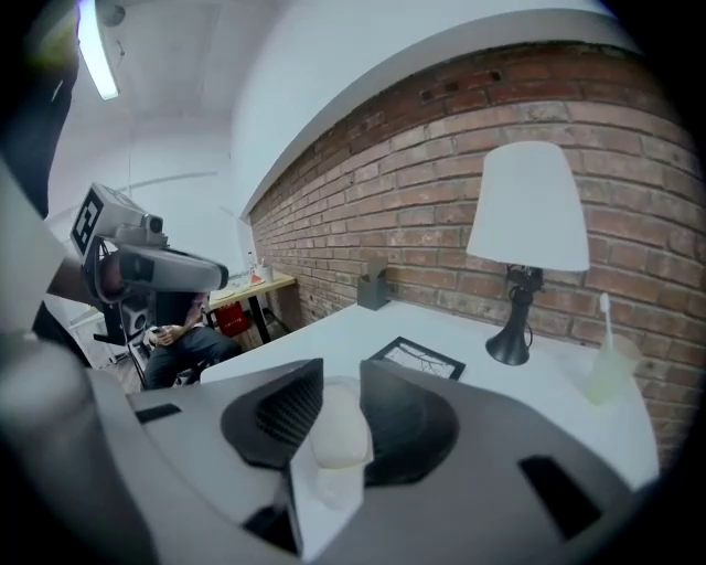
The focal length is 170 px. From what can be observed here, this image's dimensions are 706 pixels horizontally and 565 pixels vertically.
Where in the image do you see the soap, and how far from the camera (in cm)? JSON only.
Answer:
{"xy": [340, 433], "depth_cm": 18.1}

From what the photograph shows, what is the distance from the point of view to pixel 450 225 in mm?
381

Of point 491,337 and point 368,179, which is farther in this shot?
point 368,179

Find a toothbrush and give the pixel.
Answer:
(606, 311)

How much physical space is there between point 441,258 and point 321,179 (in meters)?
0.63

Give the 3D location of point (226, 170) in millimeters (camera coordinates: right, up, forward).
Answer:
(-1550, 1438, 1637)

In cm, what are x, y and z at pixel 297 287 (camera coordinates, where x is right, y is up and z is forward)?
(-37.4, -4.1, 122.2)

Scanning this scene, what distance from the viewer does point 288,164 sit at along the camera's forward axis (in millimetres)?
788

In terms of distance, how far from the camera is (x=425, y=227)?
1.432ft

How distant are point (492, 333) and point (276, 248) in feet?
4.90

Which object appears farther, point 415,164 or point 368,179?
point 368,179

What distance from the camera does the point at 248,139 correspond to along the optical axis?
96.7 cm

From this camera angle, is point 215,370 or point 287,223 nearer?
point 215,370

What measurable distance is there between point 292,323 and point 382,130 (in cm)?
158.0

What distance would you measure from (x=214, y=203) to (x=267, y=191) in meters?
1.07

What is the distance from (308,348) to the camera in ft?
1.23

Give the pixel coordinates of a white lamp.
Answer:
(527, 210)

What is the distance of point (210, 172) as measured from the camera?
1.52 meters

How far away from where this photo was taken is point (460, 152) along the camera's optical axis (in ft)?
0.99

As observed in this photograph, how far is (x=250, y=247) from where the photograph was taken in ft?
6.57

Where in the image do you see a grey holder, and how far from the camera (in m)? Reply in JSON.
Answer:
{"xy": [374, 289], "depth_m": 0.506}
